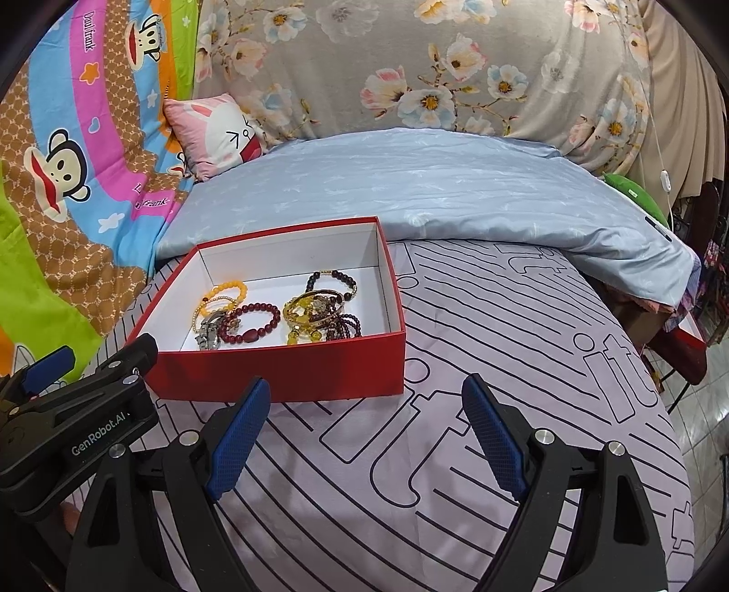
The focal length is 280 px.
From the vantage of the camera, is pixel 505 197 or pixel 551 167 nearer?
pixel 505 197

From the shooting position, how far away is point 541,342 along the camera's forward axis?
0.227 m

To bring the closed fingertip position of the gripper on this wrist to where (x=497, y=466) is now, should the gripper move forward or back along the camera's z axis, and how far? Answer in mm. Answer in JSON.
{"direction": "back", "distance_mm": 57}

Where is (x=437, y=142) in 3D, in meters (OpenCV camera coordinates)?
(0.247, -0.569, 0.843)

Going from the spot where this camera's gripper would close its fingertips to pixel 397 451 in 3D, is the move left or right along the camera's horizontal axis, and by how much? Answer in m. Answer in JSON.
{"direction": "right", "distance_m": 0.020}

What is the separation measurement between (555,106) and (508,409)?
1.220 metres

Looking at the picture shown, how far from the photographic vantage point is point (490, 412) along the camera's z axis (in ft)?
0.276

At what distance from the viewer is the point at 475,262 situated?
1.098ft

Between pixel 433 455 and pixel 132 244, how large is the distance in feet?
1.879

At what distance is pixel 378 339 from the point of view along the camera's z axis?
0.165 m

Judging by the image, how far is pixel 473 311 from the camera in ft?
0.882

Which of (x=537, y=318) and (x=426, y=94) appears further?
(x=426, y=94)

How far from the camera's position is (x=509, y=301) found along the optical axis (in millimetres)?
276

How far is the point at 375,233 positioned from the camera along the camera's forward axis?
0.316 m

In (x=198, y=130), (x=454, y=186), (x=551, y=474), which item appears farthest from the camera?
(x=198, y=130)

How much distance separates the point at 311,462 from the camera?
170mm

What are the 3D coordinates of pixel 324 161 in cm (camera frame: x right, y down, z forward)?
(-11.5, -39.7, 69.9)

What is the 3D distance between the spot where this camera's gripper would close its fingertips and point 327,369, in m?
0.058

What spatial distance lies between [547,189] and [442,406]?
59.7 centimetres

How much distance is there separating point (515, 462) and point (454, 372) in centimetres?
15.9

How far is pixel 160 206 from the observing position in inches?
18.58

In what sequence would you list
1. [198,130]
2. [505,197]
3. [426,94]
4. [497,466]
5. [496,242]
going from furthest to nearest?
[426,94], [198,130], [505,197], [496,242], [497,466]

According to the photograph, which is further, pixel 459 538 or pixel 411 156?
pixel 411 156

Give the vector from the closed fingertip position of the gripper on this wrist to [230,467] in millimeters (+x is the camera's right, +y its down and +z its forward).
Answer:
(-42, 13, -60)

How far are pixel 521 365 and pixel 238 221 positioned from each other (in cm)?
44.3

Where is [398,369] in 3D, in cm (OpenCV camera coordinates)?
(2.2, 4.2, 18.6)

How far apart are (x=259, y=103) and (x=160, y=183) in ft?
1.944
